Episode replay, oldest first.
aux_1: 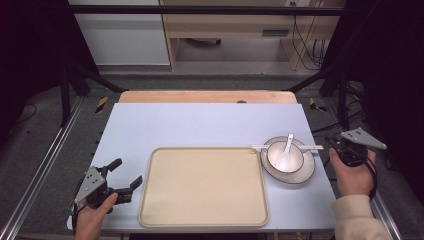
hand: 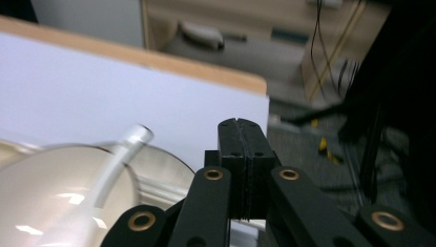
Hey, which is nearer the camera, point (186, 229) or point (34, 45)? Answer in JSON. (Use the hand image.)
{"result": "point (186, 229)"}
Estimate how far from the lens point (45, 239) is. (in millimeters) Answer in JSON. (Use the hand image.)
{"result_mm": 165}
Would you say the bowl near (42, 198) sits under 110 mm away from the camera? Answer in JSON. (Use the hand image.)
{"result": false}
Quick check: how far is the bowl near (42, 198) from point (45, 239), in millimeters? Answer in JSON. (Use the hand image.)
{"result_mm": 31}
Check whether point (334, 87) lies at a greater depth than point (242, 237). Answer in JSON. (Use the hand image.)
{"result": true}
